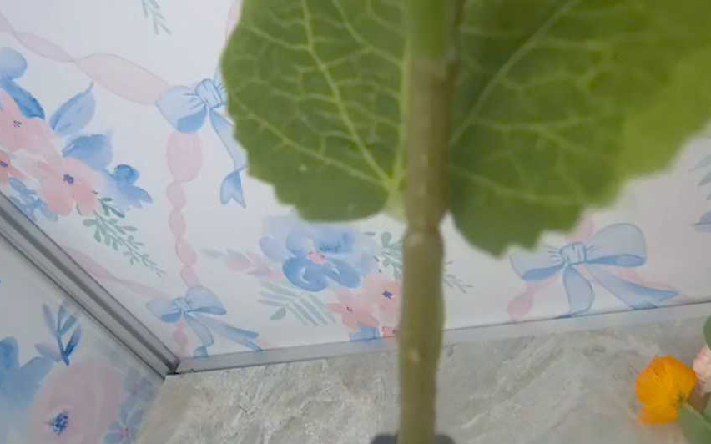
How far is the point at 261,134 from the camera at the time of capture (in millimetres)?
81

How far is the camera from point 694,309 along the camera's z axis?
56.2cm

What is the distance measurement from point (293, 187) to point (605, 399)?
1.851 ft

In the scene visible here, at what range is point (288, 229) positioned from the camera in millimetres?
693

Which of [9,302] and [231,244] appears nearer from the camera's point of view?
[231,244]

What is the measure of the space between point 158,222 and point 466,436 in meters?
0.444

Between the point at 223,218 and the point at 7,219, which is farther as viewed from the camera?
the point at 7,219

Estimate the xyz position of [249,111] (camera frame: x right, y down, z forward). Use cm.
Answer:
(-1.5, -1.5, 8.2)

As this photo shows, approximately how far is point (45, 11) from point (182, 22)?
147 mm

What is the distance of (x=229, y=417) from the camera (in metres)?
0.818

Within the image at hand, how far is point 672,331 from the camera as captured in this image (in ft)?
1.833

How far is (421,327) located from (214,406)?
32.70 inches

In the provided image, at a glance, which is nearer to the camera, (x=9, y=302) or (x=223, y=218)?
(x=223, y=218)

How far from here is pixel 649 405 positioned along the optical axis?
49.9 centimetres

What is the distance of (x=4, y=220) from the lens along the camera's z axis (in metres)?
0.802

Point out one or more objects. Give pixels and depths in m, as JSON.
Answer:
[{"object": "stem", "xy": [424, 323], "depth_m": 0.075}]

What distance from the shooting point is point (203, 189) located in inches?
27.10

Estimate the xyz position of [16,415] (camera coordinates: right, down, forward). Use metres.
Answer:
(-0.435, 0.227, 0.819)
